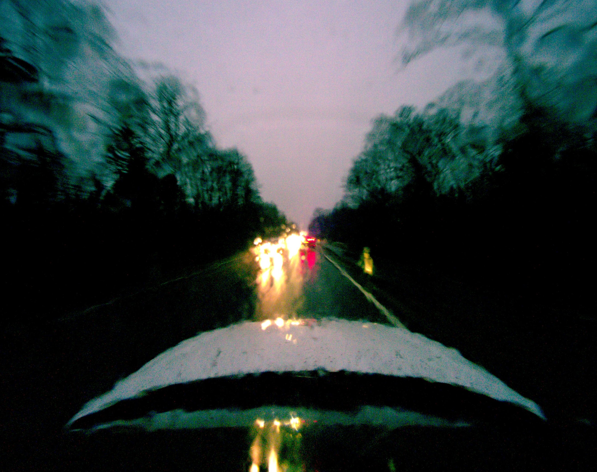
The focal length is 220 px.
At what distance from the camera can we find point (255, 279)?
7.88 metres

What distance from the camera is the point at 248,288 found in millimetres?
6588

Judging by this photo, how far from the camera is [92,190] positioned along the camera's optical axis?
12.3m

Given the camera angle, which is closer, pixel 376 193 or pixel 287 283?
pixel 287 283

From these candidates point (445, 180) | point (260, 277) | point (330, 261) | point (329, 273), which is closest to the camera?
point (260, 277)

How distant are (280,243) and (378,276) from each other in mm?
15196

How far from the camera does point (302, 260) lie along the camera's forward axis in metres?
23.9

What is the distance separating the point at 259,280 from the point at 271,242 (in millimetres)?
15222

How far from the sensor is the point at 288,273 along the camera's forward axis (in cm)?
909

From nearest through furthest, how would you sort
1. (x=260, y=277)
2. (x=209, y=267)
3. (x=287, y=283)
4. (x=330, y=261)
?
(x=287, y=283) < (x=260, y=277) < (x=209, y=267) < (x=330, y=261)

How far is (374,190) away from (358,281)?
92.6 feet

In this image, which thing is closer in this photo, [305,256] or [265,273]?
[265,273]

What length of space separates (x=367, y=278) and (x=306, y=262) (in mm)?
15590

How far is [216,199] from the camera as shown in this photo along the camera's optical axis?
3252 centimetres

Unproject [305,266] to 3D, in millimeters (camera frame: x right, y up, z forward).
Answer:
(249, -3322, 23580)

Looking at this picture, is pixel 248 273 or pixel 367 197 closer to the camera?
pixel 248 273

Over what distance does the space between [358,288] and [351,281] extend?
997mm

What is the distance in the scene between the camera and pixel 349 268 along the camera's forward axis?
11.0 metres

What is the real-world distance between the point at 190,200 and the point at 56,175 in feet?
53.9

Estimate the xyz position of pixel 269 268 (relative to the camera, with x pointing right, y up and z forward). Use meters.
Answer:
(-1.58, -1.59, 10.52)

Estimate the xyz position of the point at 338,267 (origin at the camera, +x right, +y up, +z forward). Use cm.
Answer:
(174, -158, 1089)

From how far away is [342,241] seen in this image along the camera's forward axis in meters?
58.3

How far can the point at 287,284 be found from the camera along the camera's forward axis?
7.07 meters
